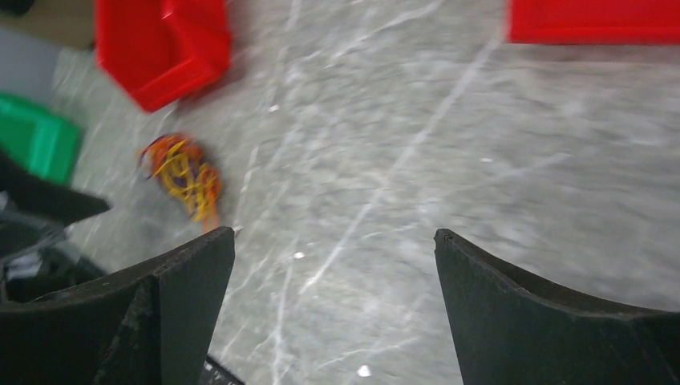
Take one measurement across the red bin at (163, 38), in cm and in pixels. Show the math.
Actual size: about 13.4 cm
Opposite edges: (97, 55), (228, 55)
Size in pixels = 228 - 97 = 131 px
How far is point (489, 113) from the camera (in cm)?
23.9
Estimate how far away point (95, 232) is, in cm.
47.9
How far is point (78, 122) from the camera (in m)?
0.53
